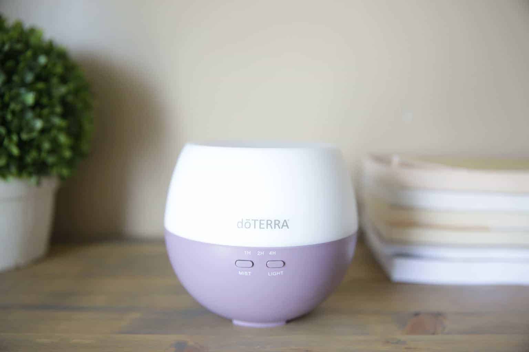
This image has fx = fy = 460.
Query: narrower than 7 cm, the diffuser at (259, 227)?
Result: No
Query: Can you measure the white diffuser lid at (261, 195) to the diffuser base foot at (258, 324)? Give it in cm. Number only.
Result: 10.8
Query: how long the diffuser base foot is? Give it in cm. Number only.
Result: 4.1
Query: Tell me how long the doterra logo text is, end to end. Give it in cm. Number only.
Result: 3.4
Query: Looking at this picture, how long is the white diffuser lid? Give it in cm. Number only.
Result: 12.8
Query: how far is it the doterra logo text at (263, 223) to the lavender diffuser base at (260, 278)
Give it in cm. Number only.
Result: 3.9
